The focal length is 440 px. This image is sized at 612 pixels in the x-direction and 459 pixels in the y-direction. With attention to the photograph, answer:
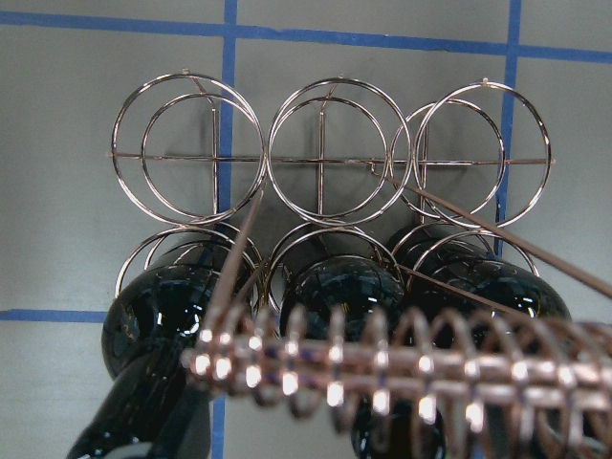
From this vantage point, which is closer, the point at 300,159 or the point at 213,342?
the point at 213,342

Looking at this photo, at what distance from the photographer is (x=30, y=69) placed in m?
0.34

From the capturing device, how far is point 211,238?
0.31 meters

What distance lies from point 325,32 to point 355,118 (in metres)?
0.07

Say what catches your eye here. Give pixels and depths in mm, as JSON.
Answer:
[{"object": "coiled handle bar", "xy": [382, 368], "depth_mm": 129}]

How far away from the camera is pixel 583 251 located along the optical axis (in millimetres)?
393

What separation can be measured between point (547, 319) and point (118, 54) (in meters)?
0.35

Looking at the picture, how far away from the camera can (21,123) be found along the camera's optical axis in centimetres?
34.9

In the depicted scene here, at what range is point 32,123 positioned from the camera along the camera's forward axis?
349 millimetres

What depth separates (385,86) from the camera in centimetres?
36.5

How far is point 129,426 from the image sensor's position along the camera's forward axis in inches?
5.05

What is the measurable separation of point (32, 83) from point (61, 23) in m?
0.05

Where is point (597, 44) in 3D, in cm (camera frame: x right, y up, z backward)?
(24.3, 15.5, -37.4)

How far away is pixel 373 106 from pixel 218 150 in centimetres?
13.3

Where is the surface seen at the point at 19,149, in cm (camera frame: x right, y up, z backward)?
(-23.3, 6.1, -35.1)

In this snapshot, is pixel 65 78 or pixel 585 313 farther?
pixel 585 313

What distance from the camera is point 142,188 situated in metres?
0.36

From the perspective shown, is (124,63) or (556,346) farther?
(124,63)
